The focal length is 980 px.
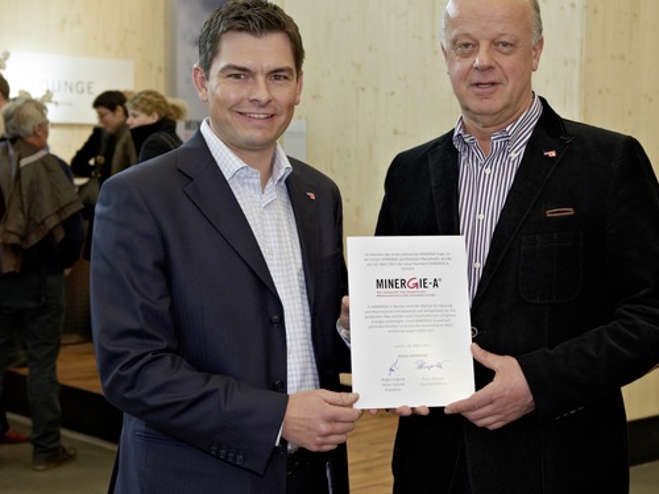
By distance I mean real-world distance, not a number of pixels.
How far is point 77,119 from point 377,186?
5.16 m

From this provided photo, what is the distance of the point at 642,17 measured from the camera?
16.6ft

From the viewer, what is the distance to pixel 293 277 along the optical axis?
2.12m

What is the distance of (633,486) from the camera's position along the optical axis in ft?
16.1

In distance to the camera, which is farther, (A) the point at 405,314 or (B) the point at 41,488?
(B) the point at 41,488

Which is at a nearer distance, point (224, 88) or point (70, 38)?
point (224, 88)

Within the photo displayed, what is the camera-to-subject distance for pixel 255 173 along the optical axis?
7.02ft

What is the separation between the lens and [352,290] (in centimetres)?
207

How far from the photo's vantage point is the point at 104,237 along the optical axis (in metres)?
2.01

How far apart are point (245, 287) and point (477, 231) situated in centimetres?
56

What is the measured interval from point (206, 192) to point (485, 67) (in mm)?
685

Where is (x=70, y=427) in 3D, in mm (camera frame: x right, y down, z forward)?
(-1655, 1155, 6338)

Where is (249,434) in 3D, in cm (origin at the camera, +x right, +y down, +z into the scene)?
(-16, 37, 193)

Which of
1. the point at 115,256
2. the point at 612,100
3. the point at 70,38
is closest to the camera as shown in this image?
the point at 115,256

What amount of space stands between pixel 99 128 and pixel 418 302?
6.33 meters

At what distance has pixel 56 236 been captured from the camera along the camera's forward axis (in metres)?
5.22

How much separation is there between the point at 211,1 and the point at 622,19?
687cm

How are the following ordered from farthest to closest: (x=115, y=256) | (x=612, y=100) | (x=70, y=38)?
(x=70, y=38) → (x=612, y=100) → (x=115, y=256)

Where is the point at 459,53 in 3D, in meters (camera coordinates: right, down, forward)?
(0.30, -0.44, 2.26)

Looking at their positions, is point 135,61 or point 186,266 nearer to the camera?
point 186,266

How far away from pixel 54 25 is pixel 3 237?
5641 millimetres

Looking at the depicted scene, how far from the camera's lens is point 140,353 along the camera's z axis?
6.33 ft

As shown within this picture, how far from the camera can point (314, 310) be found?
2130mm
